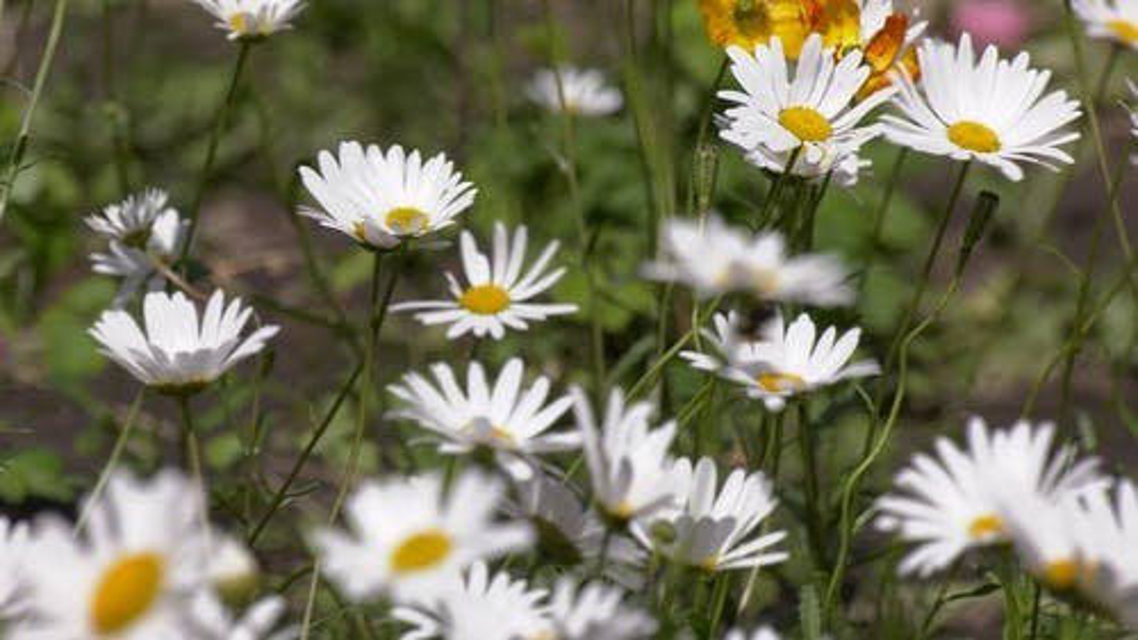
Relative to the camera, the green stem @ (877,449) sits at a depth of 0.708 m.
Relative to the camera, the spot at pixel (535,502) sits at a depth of 0.620 m.
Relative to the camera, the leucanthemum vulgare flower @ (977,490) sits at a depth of 0.582 m.
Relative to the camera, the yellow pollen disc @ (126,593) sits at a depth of 0.491 m.
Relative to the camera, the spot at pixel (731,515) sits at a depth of 0.666 m.
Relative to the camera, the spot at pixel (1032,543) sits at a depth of 0.547 m.
